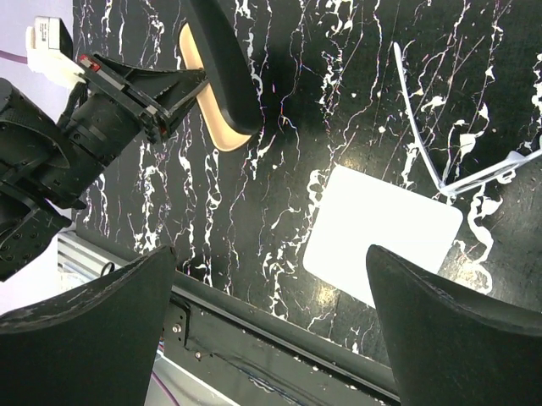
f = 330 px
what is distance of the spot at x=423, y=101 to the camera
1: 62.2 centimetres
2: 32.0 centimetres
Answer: 2: 32.0 centimetres
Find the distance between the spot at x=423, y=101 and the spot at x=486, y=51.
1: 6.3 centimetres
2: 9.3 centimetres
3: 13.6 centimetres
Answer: 1: 6.3 centimetres
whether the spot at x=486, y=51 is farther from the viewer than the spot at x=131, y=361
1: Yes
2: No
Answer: 1: Yes
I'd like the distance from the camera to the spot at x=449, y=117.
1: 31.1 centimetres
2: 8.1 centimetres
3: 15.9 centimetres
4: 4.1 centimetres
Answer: 1: 31.1 centimetres
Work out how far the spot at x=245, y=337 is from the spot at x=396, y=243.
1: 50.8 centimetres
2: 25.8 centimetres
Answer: 2: 25.8 centimetres
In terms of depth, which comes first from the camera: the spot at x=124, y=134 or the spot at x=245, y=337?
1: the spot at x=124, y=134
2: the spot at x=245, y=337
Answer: 1: the spot at x=124, y=134
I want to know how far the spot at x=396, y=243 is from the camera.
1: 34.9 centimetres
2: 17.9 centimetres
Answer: 1: 34.9 centimetres
